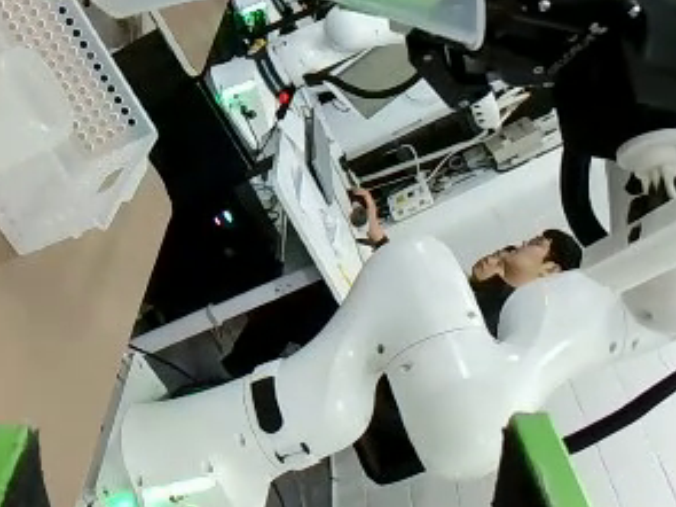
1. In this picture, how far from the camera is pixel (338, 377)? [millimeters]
About 811 mm
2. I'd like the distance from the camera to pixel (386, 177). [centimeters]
About 485.9 cm
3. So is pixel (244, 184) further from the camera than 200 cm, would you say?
Yes
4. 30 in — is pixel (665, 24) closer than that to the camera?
Yes
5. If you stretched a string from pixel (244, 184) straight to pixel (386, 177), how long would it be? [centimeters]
About 210.9 cm
